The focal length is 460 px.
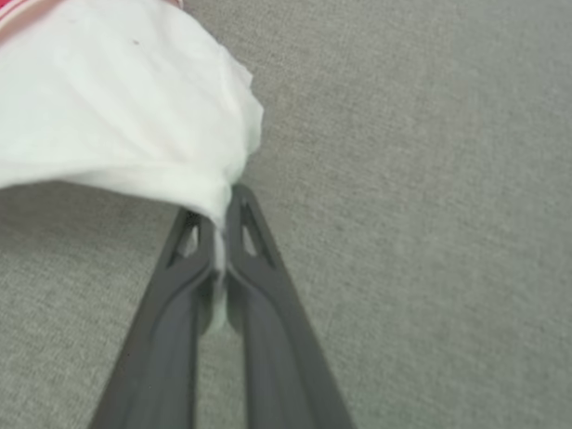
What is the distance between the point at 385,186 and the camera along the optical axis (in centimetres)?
20.0

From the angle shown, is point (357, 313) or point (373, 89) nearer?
point (357, 313)

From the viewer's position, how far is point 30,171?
0.124 m

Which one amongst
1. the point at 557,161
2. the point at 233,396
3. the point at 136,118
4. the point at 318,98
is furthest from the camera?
the point at 557,161

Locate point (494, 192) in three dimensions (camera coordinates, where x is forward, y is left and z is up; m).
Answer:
(0.216, -0.091, 0.010)

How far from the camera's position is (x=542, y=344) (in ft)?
0.620

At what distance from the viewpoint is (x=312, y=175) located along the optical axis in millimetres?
191

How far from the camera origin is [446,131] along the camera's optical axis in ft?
0.739

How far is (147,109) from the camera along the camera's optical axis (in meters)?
0.130

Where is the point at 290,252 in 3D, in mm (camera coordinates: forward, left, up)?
(174, -1, -14)

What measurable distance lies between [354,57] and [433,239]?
0.099 m

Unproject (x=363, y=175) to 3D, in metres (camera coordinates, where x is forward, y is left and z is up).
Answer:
(0.199, -0.032, 0.017)

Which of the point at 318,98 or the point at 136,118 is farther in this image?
the point at 318,98

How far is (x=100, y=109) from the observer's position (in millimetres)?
132

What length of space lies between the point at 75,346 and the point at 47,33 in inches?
4.36

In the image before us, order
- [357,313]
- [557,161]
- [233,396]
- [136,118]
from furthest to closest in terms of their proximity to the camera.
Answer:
[557,161] → [357,313] → [233,396] → [136,118]

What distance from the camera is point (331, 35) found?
23.4 cm

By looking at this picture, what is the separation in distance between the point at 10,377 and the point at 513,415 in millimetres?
168

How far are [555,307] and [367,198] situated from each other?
0.277 ft

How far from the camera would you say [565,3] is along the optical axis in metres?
0.336

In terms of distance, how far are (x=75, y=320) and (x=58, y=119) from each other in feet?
0.217

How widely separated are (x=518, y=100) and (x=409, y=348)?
0.505ft

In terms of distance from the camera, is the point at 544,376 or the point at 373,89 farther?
the point at 373,89
